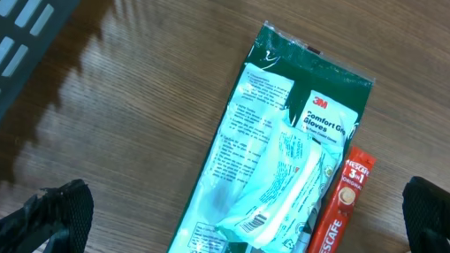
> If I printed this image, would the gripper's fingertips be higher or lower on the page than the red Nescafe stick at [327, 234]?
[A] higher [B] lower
[A] higher
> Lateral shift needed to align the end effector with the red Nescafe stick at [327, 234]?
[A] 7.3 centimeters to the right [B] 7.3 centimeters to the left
[A] 7.3 centimeters to the right
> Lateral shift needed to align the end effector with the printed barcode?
0.4 centimeters to the left
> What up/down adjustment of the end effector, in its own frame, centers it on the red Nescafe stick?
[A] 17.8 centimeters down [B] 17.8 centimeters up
[A] 17.8 centimeters down
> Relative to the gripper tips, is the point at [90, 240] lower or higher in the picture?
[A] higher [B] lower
[B] lower
